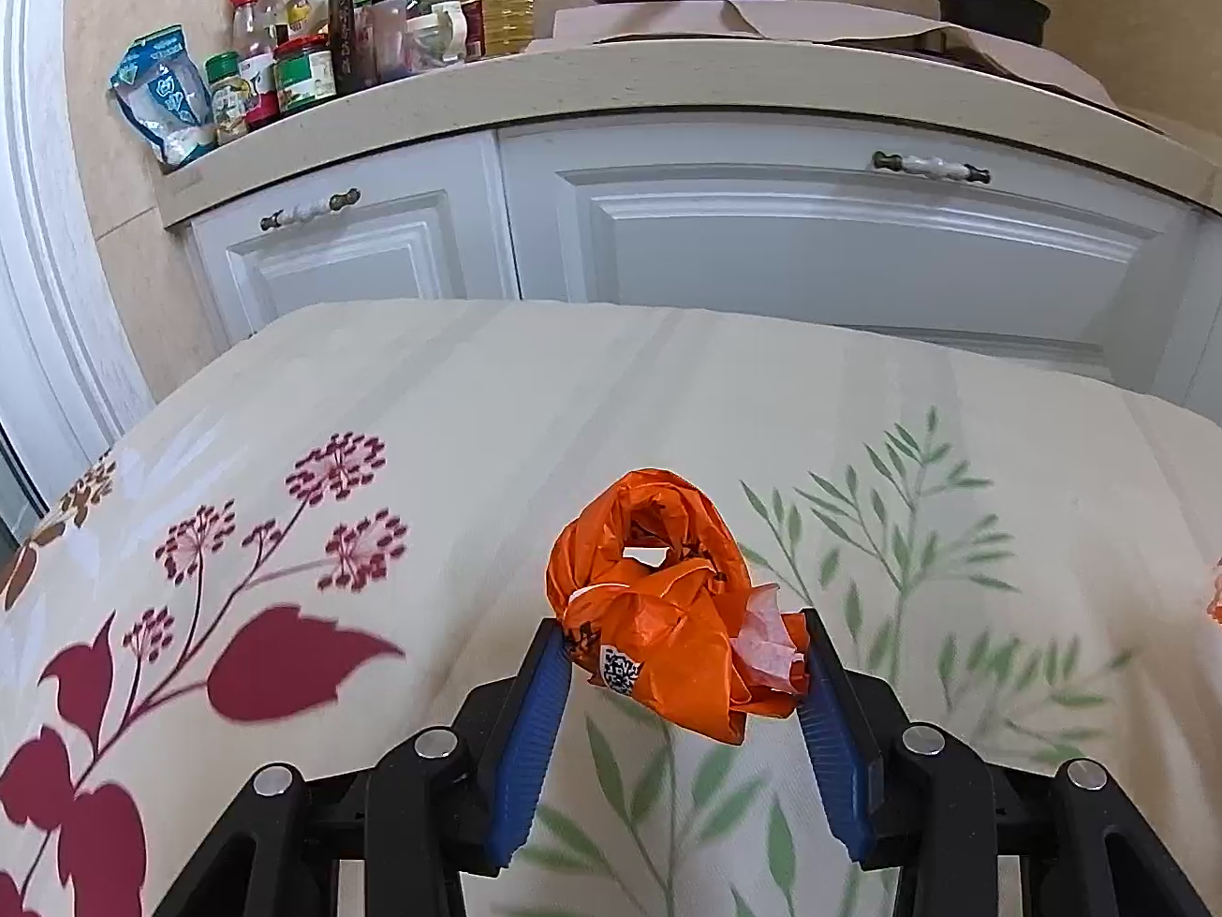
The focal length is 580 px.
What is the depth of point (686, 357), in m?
0.296
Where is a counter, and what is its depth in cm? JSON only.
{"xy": [669, 84], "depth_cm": 38.2}
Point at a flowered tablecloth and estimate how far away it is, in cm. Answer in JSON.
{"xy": [446, 442], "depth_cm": 24.8}
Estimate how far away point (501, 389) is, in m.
0.280
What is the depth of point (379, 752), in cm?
13.6
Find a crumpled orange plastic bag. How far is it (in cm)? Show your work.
Pixel: (669, 599)
Edge pixels: (595, 498), (738, 744)
Apparent size = sqrt((738 - 595)^2 + (744 - 498)^2) = 285 px
True size ≈ 5.4 cm
Depth = focal length * true size / apparent size = 580 * 5.4 / 285 = 11.0 cm
